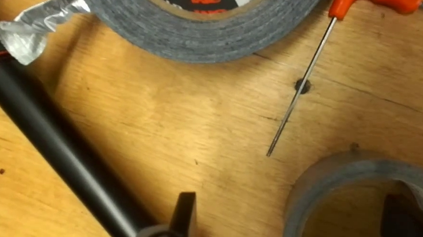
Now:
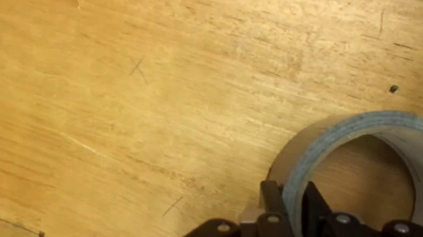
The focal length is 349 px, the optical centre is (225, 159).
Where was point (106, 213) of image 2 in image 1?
out of view
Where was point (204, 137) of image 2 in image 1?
out of view
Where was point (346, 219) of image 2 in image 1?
on the gripper
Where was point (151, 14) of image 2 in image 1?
out of view
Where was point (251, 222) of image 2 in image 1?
on the gripper
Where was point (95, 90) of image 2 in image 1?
out of view
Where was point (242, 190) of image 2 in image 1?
out of view
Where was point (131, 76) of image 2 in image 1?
out of view
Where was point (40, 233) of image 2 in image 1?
out of view
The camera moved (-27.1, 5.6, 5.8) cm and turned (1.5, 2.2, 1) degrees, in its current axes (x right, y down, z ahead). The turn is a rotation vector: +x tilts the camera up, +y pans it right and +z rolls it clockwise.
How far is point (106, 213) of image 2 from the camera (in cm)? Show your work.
In image 1: out of view, so can't triangulate
Depth by eye ≈ 21.8 cm
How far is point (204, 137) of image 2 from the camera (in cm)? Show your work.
In image 1: out of view, so can't triangulate
Depth by eye ≈ 21.1 cm
